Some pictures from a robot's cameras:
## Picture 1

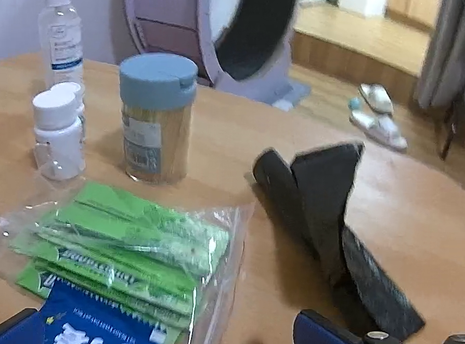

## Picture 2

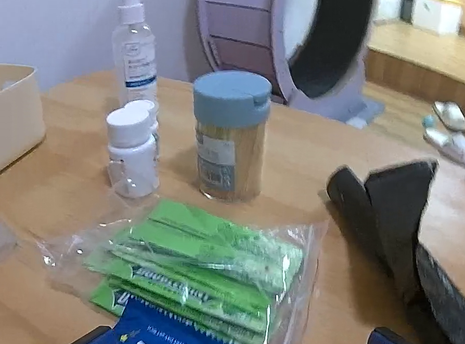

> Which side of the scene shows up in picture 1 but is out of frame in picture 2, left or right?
right
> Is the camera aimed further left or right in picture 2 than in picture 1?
left
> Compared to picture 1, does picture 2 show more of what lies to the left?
yes
